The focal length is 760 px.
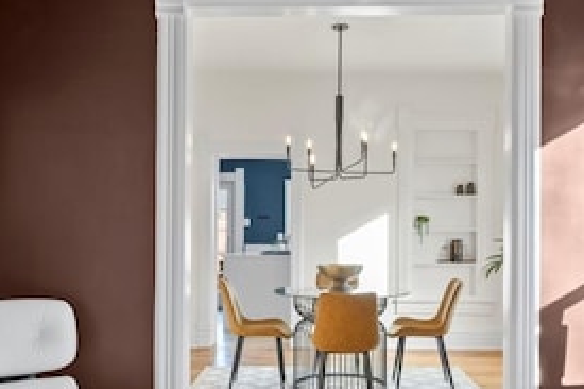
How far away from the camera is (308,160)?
24.2 feet

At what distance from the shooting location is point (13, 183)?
3.59 meters

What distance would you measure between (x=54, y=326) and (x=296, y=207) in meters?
4.85

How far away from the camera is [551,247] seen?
3502 millimetres

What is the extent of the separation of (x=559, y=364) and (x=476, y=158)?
15.2ft

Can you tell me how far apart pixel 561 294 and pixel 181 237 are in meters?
1.79

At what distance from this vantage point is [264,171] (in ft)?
38.9

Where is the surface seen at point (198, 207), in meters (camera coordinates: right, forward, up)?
(-0.99, 8.13, -0.15)

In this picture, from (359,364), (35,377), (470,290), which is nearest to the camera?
(35,377)

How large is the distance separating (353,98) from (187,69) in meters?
4.42

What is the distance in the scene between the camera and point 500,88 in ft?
25.6

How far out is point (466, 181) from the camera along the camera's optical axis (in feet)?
26.1

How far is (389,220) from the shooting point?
7.91 metres

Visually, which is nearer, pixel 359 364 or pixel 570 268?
pixel 570 268

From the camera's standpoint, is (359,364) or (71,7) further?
(359,364)

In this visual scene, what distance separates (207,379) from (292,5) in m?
3.40

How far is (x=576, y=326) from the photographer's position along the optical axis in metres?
3.48

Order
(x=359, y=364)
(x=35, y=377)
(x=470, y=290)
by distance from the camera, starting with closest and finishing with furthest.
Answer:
1. (x=35, y=377)
2. (x=359, y=364)
3. (x=470, y=290)

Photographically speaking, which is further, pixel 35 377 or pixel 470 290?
pixel 470 290

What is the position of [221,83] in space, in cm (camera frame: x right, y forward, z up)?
(-72, 801, 113)

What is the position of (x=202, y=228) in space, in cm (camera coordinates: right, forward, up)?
(-93, 806, -37)

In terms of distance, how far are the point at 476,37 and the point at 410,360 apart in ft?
9.43

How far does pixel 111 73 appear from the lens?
3613mm
